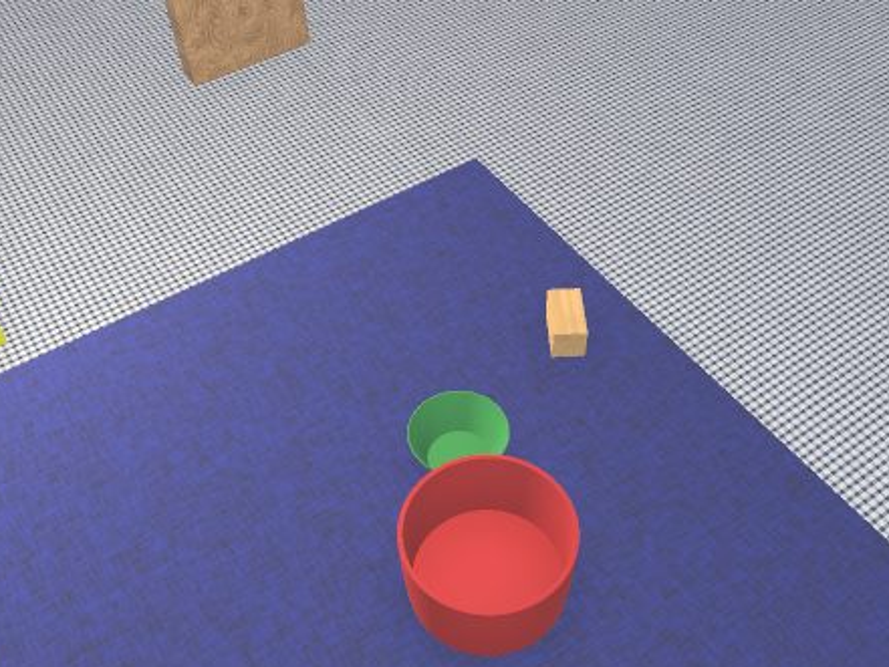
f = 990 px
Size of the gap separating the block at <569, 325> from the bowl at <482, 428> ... 114 mm
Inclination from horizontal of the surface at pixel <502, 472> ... 89°
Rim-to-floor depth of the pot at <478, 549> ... 81 mm
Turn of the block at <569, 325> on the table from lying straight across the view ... 88°
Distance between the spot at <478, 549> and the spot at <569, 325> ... 258 mm
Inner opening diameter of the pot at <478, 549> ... 139 mm
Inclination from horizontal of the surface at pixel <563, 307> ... 0°
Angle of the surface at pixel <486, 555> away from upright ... 90°
